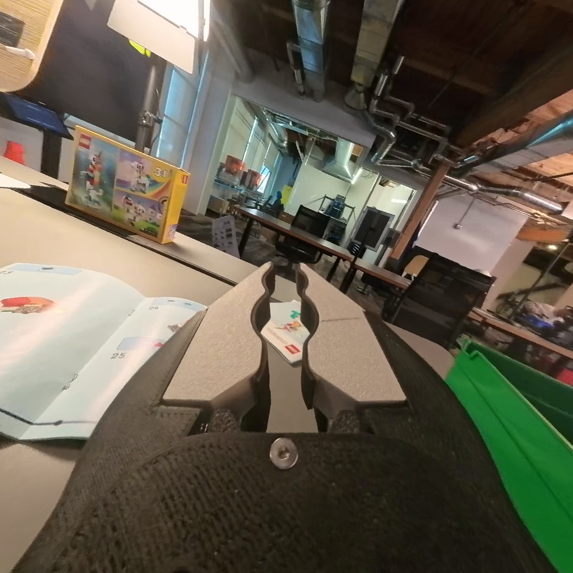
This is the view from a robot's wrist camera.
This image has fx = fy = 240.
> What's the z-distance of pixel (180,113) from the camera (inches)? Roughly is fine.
167
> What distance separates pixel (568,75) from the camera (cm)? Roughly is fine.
218
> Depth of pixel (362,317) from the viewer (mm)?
92
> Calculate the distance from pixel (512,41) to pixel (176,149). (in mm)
4908
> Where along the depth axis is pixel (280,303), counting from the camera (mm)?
413
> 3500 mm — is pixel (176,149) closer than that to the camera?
No.
